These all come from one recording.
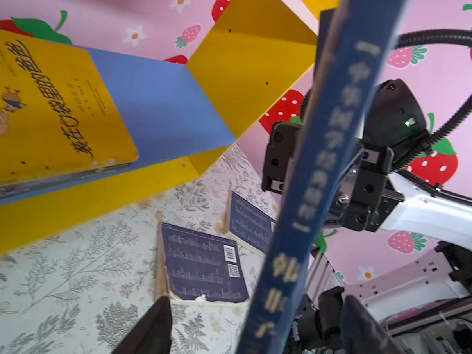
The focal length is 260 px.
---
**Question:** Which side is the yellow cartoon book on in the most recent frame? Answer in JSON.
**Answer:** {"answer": "left"}

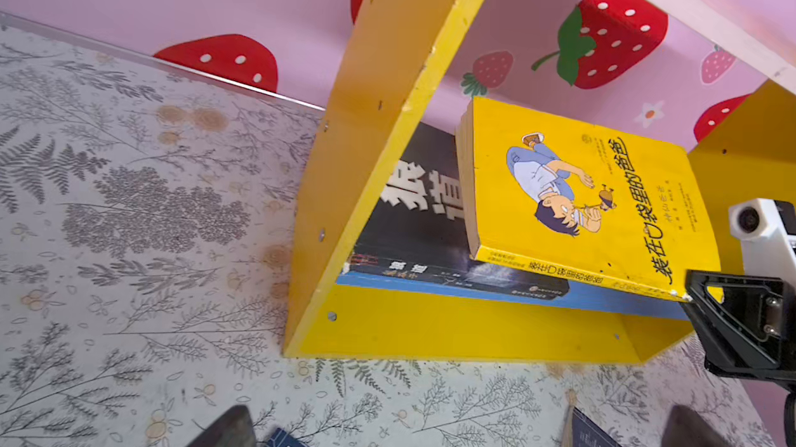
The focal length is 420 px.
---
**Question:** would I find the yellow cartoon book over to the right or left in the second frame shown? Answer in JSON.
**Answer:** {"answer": "right"}

